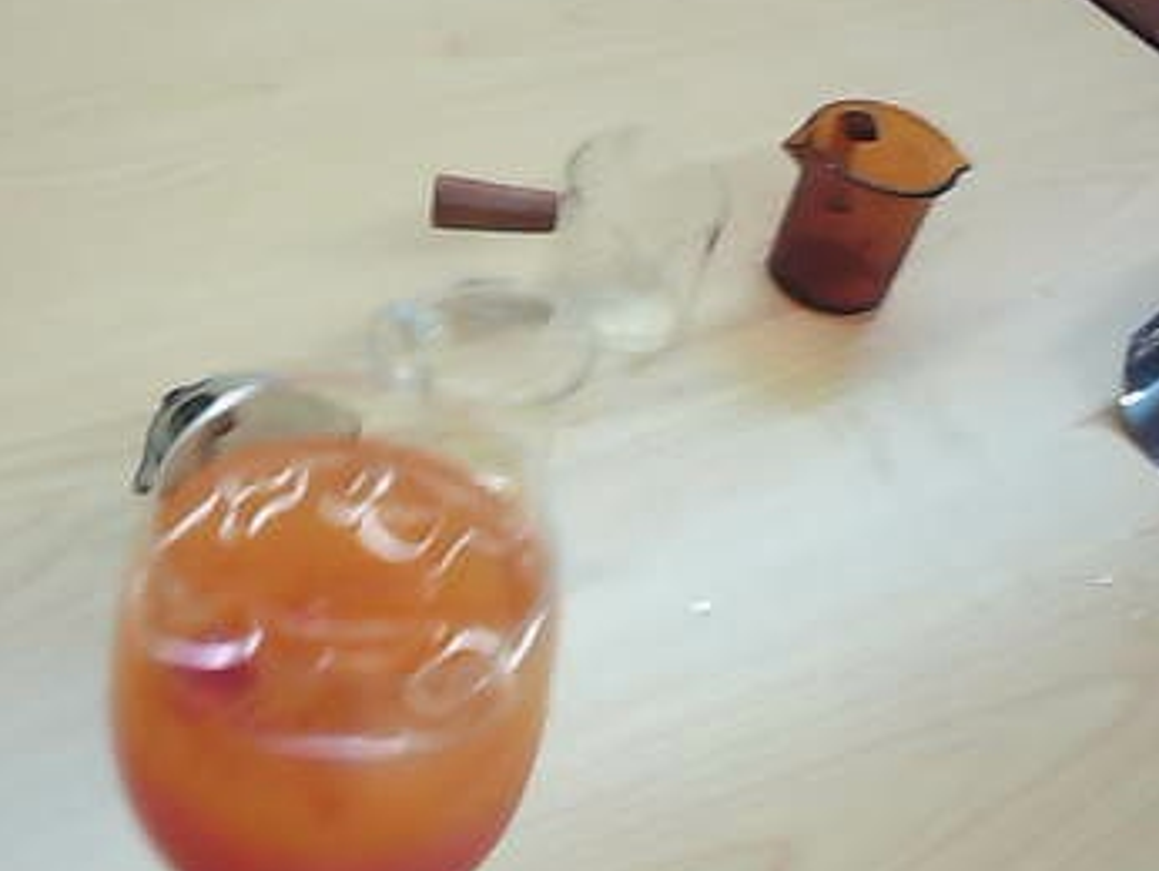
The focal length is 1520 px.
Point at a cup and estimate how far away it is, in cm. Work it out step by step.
Position in the image: (872, 162)
Edges: (787, 293), (905, 110)
Size in the image = √((905 − 787)² + (293 − 110)²) = 218 px
Physical size ≈ 8.2 cm
Depth = focal length × physical size / size in the image = 1520 × 8.2 / 218 = 57.2 cm
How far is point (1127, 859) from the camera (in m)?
0.456
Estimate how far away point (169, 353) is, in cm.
53.6
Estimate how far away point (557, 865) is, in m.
0.428
